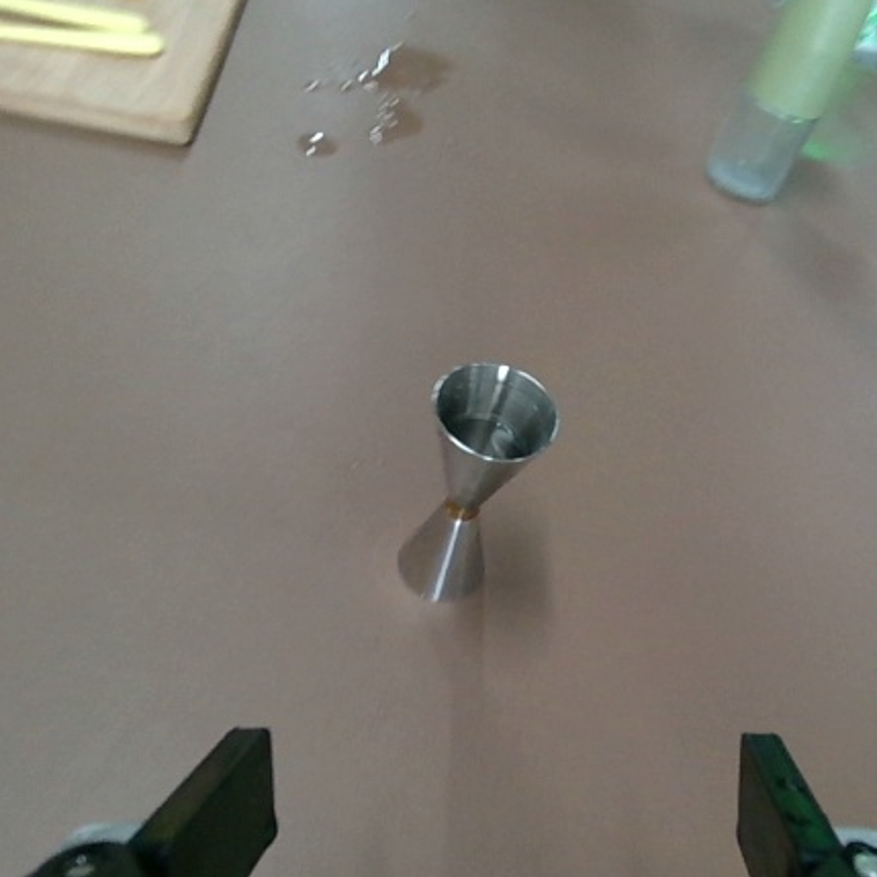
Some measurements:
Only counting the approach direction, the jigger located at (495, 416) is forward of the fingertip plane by 0.188 m.
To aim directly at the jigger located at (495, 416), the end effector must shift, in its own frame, up.
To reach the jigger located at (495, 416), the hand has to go left.
